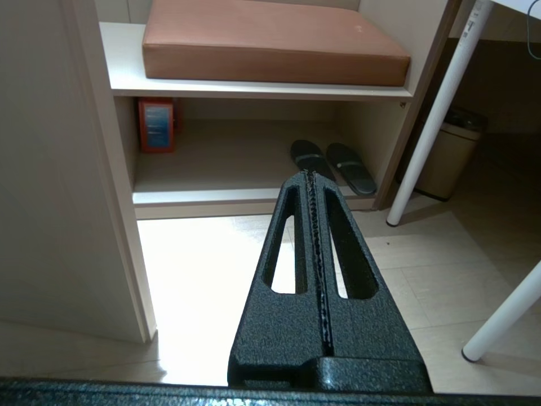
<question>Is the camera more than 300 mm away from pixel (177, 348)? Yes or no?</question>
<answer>Yes.</answer>
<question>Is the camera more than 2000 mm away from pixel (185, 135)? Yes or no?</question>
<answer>No.</answer>
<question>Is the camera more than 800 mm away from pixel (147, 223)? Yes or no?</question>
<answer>Yes.</answer>
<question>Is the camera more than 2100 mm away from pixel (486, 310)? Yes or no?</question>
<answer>No.</answer>
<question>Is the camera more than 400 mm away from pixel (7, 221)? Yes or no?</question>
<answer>Yes.</answer>
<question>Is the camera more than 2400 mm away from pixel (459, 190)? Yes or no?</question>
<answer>No.</answer>
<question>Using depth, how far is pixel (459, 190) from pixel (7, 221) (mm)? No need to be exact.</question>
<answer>Roughly 1371 mm in a straight line.</answer>
